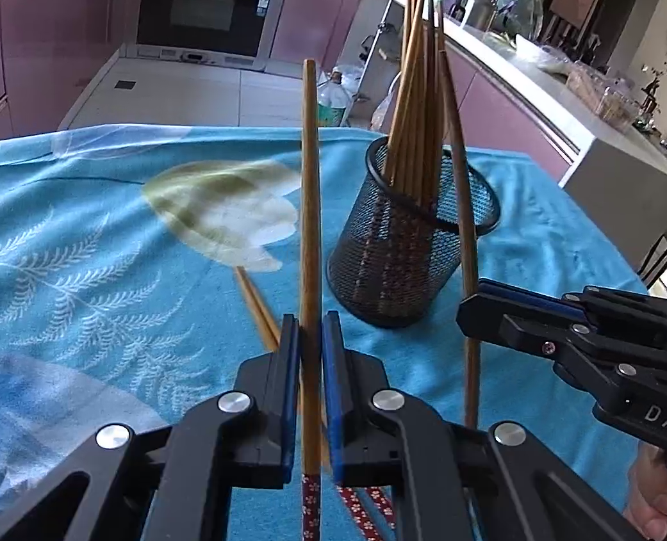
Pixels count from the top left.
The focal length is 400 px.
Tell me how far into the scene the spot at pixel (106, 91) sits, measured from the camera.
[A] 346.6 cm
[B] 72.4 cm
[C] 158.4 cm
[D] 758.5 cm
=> [C] 158.4 cm
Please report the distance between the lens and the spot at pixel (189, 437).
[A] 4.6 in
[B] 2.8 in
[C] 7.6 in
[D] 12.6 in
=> [B] 2.8 in
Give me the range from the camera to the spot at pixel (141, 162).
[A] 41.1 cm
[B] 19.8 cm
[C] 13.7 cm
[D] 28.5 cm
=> [D] 28.5 cm
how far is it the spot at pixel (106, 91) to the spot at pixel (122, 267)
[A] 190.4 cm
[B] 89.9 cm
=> [A] 190.4 cm
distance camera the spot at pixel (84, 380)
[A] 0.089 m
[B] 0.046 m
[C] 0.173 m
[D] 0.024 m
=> [C] 0.173 m
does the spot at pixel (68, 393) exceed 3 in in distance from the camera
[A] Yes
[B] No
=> [A] Yes
